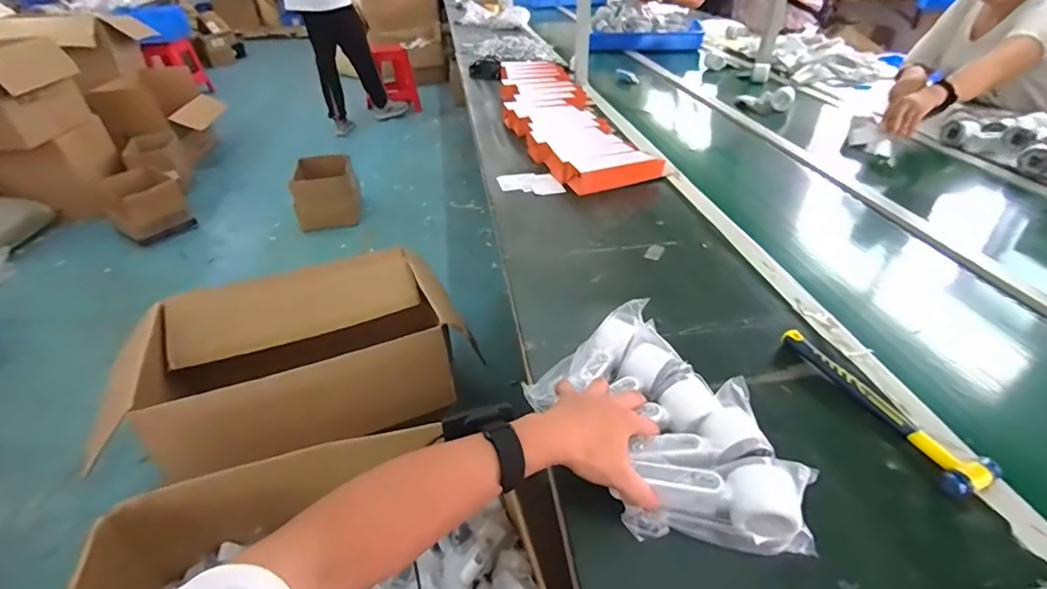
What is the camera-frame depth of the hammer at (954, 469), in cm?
56.8
